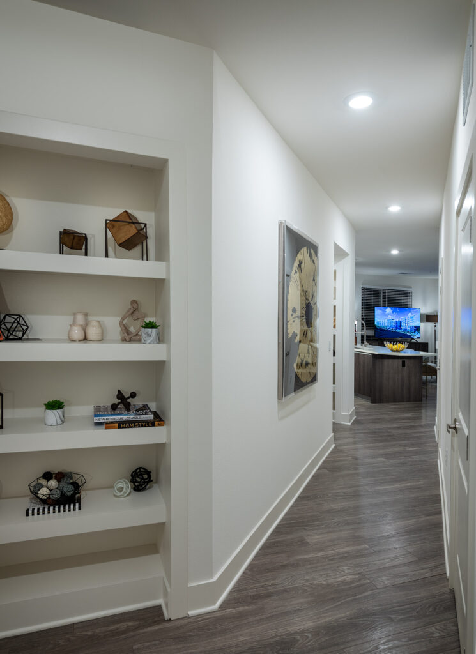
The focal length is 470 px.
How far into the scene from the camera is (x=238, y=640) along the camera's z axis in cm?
200

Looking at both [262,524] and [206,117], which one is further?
[262,524]

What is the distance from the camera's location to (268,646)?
1969 mm

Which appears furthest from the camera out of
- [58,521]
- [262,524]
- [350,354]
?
[350,354]

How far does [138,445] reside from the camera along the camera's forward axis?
2391 millimetres

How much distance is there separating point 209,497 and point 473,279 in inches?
58.0

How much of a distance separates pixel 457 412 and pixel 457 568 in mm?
723

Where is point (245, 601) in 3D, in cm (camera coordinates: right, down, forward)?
(4, 132, 228)

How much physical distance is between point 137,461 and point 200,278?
1002mm

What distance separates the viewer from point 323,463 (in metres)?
4.57

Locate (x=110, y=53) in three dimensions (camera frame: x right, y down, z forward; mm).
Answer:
(-543, -1163, 2008)

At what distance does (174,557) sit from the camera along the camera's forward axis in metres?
2.11

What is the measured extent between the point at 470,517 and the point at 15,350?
1778mm

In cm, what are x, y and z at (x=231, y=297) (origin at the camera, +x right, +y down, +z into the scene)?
(-3, -15, 244)

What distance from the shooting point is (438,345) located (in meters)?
5.72

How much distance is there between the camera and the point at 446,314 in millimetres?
3867

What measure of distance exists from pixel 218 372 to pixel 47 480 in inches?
36.2

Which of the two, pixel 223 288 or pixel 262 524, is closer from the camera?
pixel 223 288

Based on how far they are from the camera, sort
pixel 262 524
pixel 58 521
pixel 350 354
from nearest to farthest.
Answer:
pixel 58 521, pixel 262 524, pixel 350 354

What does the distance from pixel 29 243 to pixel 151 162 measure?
67cm

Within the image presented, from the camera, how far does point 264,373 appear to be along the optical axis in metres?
2.93

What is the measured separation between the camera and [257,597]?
232 cm

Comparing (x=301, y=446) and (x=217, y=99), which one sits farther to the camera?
(x=301, y=446)
